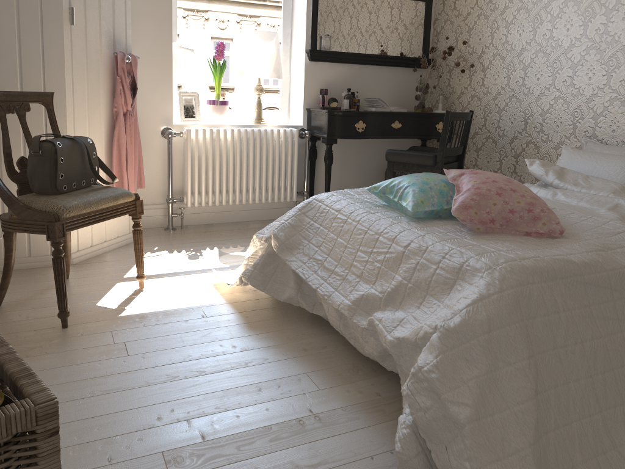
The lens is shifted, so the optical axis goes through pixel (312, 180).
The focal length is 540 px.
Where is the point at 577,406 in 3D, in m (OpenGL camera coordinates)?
(0.63, -0.54, -1.28)

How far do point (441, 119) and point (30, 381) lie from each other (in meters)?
3.62

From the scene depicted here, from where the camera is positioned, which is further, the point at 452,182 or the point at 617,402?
the point at 452,182

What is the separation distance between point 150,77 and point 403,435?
287 cm

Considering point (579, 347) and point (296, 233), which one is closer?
point (579, 347)

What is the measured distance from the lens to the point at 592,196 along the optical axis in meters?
2.36

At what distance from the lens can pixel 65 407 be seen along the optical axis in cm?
157

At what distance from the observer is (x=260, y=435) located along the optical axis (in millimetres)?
1471

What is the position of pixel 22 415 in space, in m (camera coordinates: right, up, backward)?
(-0.35, -0.28, -0.64)

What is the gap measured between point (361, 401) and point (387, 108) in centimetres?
263

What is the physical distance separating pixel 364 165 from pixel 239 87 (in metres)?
1.15

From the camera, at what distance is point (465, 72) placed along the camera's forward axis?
159 inches

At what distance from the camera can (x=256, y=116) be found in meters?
3.90

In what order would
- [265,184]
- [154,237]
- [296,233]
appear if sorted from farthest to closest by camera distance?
[265,184] → [154,237] → [296,233]

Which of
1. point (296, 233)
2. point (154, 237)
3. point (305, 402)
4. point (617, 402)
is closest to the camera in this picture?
point (617, 402)

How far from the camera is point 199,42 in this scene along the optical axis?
382 centimetres

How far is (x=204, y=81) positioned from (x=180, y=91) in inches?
12.1

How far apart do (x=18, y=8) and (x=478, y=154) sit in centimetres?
302

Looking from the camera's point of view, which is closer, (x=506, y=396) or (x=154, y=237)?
(x=506, y=396)

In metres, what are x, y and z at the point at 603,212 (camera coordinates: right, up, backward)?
(1.19, -0.13, -2.20)

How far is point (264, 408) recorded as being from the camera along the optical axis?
160cm

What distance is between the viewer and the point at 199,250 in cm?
315

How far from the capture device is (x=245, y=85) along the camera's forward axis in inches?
158
